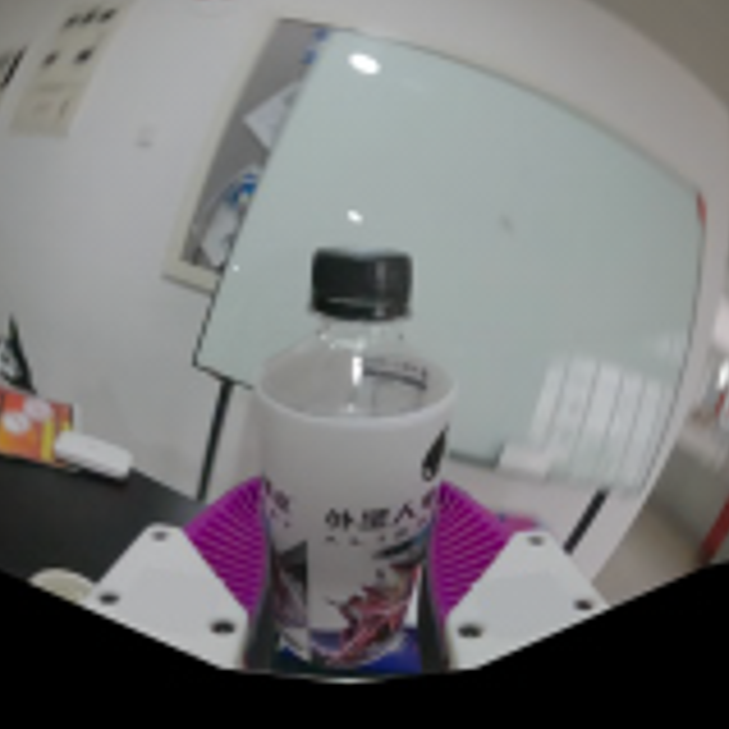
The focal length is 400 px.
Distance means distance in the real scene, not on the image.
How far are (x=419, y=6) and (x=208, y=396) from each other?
1.604 m

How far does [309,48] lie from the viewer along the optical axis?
102.5 cm

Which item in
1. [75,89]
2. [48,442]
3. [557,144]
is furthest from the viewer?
[75,89]

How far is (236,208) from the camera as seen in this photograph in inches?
45.20

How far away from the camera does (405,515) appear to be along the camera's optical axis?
0.108 metres

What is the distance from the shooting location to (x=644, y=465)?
899 mm

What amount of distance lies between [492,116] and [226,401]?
97.2cm

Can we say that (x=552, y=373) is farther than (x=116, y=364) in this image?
No

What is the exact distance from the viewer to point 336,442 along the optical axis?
9.4 cm

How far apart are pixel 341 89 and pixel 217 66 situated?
26.99 inches

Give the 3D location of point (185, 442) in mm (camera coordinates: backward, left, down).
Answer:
(-1349, 647, 299)

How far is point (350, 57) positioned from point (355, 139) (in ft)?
0.804

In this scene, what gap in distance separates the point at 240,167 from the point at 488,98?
2.559ft

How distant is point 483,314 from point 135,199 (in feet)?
3.963

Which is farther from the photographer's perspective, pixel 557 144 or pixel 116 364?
pixel 116 364

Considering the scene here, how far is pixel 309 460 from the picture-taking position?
98mm

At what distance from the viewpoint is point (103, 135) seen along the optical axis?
3.596ft

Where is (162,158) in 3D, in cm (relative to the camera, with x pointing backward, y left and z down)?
(-112.8, 70.2, -70.0)

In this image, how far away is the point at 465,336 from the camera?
826 mm

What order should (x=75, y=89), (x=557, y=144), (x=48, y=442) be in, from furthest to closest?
1. (x=75, y=89)
2. (x=557, y=144)
3. (x=48, y=442)

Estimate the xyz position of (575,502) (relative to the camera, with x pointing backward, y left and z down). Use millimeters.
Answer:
(-1355, -827, 562)

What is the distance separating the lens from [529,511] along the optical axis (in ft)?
4.450

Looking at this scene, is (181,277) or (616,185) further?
(181,277)
